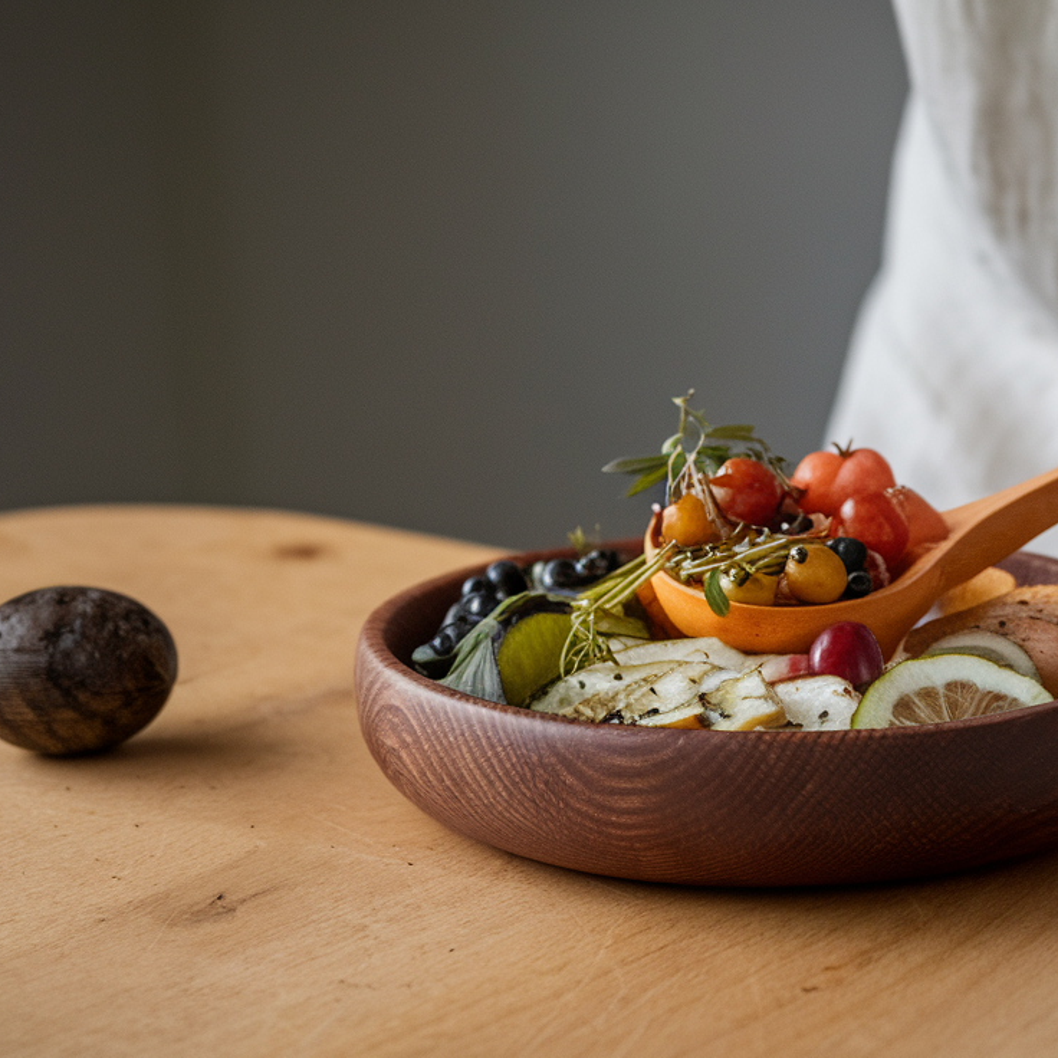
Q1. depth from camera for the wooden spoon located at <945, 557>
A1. 675 millimetres

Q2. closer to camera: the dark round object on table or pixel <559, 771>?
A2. pixel <559, 771>

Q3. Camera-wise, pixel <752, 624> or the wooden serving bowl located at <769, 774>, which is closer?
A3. the wooden serving bowl located at <769, 774>

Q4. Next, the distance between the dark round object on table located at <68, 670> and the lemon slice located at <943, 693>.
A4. 299 millimetres

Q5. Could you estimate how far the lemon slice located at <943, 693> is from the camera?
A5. 588 millimetres

